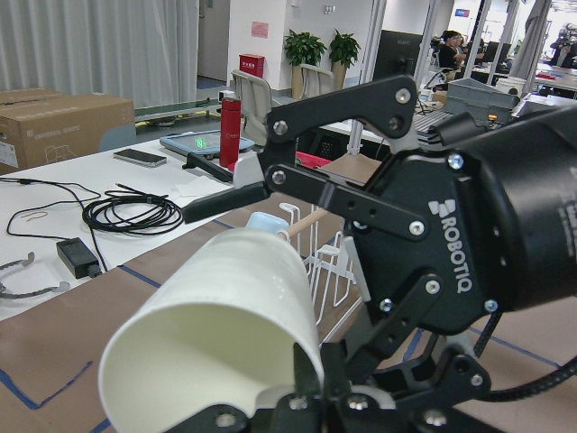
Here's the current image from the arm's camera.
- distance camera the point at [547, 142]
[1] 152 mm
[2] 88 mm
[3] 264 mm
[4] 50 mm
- [1]
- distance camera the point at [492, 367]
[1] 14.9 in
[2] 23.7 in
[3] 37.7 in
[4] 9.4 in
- [2]
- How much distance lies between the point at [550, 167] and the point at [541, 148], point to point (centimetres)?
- 0.8 cm
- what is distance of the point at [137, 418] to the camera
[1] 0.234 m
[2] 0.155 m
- [2]
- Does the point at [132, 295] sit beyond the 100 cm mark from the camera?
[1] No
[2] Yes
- [1]
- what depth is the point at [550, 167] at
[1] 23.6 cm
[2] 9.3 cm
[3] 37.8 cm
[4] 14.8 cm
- [4]
